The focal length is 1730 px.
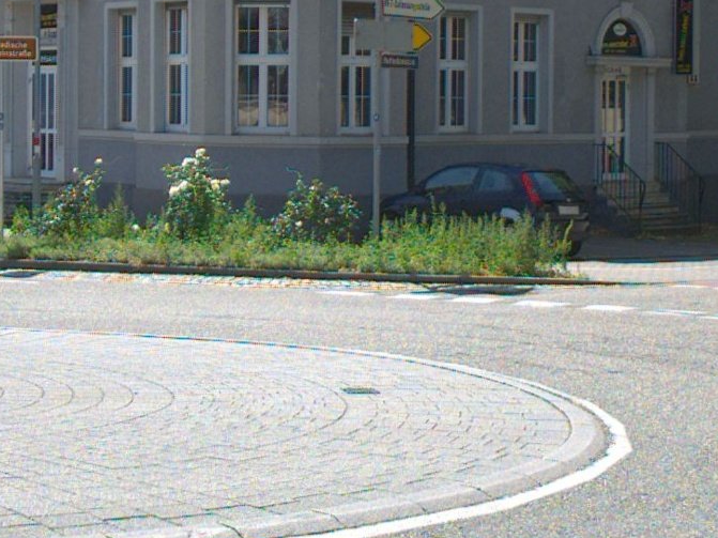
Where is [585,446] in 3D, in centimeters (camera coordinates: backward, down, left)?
(-887, 85, -114)

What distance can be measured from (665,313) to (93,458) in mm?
10459

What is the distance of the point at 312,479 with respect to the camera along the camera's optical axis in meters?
7.49

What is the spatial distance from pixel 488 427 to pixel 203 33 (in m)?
20.8

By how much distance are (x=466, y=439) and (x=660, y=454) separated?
38.2 inches

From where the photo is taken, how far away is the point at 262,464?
7.80 metres

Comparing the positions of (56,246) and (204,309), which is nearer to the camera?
(204,309)

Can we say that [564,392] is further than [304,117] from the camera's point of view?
No

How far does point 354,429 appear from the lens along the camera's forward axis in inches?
359

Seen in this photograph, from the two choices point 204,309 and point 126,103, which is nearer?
point 204,309

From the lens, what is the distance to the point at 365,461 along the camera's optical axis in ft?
26.5

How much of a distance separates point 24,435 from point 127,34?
25.1 meters

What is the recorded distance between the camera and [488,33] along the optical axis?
32.9m

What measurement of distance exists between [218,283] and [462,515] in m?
13.8

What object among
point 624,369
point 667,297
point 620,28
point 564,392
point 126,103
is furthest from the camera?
point 620,28

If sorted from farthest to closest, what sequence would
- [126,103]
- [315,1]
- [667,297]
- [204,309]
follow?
[126,103]
[315,1]
[667,297]
[204,309]

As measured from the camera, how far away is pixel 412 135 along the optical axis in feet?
102

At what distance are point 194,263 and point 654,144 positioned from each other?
17.3m

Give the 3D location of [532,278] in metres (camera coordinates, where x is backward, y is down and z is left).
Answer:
(-21.54, 0.10, -2.14)

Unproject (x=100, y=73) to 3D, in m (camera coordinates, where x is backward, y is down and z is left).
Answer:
(-33.17, -3.61, 5.02)

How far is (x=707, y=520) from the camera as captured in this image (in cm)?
716

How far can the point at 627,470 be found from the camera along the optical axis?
27.3ft

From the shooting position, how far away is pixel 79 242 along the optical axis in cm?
2246
